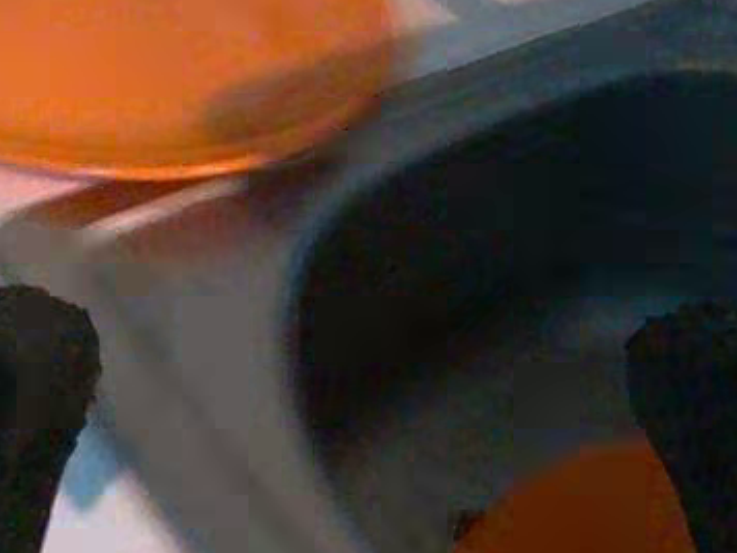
For the spot at (168, 274) and the spot at (487, 146), whose distance to the camera is larger?
Answer:
The spot at (487, 146)
Estimate depth: the spot at (106, 493).
Answer:
About 0.196 metres
Which is at less depth: the spot at (239, 332) or the spot at (692, 110)?
Answer:
The spot at (239, 332)
If I'm looking through this camera, how far away is the spot at (87, 160)?
Answer:
About 0.262 metres
Please estimate how far the spot at (106, 493) lies from the spot at (692, 110).
Answer:
About 0.340 metres
How far is the spot at (487, 146) away from the spot at (239, 332)?
Answer:
About 0.154 metres
